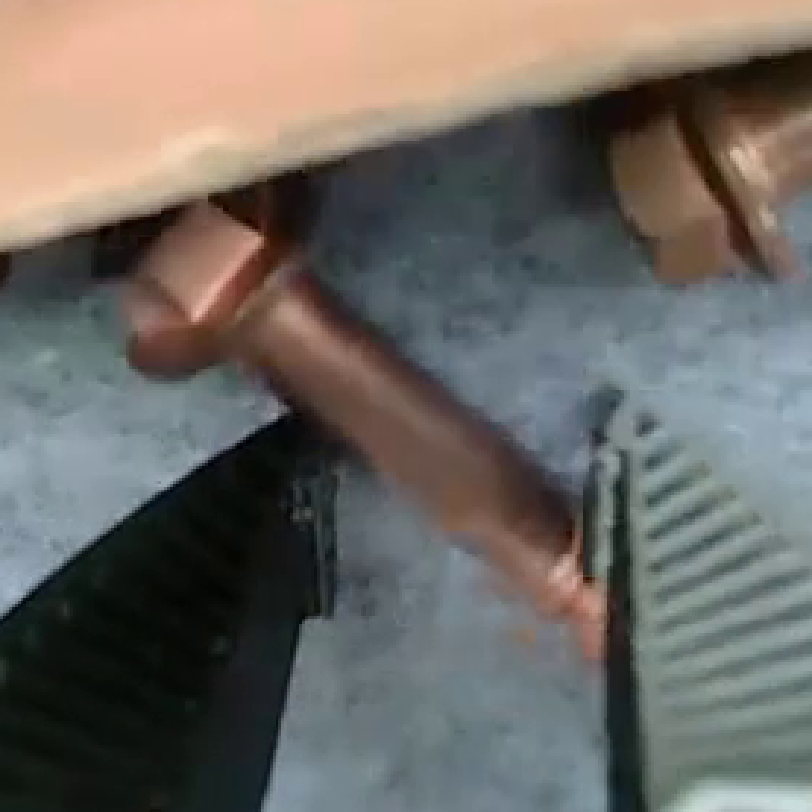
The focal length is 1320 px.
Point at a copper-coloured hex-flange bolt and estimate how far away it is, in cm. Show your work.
Position in the image: (224, 291)
Edges: (147, 251), (576, 521)
Size in the image = √((576 − 147)² + (521 − 251)²) = 507 px
Real size ≈ 4.5 cm
Distance from the camera = focal length × real size ÷ size in the image = 1320 × 4.5 ÷ 507 = 11.7 cm
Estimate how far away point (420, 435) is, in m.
0.114
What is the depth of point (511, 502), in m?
0.116
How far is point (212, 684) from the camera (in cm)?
9.5
